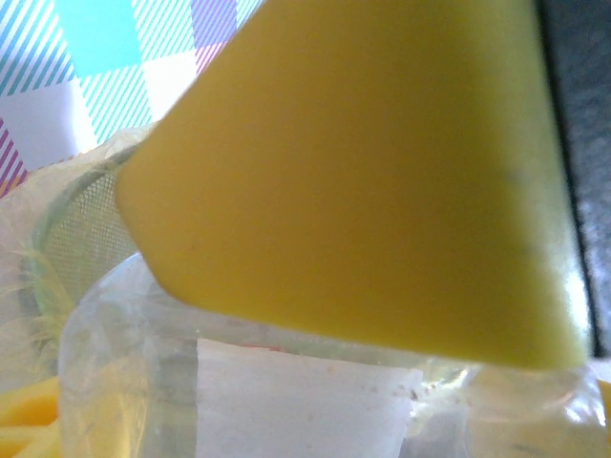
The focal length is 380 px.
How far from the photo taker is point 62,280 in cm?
21.5

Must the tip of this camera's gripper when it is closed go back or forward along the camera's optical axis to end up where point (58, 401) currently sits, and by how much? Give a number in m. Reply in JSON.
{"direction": "back", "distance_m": 0.023}

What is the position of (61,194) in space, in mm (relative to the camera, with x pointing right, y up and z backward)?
(-148, 22, -230)

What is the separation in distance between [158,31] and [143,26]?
0.023 metres

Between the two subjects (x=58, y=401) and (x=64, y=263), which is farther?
(x=64, y=263)

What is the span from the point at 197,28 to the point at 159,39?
65 millimetres

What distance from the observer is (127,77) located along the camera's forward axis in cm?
47.8

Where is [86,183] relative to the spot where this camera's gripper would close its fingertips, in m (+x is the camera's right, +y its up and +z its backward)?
(-0.144, 0.066, -0.157)

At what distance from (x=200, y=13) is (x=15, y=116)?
0.275 m

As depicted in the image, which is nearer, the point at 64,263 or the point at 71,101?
the point at 64,263

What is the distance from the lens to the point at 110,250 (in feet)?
0.897

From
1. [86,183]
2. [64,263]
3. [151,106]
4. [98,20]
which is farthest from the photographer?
[151,106]

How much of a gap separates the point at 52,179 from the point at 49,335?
11.4 centimetres

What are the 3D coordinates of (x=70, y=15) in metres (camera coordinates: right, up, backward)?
(-0.245, 0.229, -0.396)

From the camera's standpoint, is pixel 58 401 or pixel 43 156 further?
pixel 43 156

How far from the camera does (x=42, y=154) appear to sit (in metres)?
0.438

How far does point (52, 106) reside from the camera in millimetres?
424

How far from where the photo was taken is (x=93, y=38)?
1.392ft

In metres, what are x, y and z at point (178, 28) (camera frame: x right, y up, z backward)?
(-0.165, 0.274, -0.504)

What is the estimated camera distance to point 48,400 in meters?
0.069

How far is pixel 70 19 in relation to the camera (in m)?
0.397

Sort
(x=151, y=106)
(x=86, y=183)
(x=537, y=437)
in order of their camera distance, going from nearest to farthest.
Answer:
(x=537, y=437) → (x=86, y=183) → (x=151, y=106)

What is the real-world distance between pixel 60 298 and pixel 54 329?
0.031 m

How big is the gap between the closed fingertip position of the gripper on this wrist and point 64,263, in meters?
0.195

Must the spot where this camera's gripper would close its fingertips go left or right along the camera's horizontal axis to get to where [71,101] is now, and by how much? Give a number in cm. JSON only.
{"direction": "left", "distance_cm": 27.0}

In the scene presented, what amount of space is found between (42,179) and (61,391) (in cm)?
20.5

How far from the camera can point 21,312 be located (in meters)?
0.170
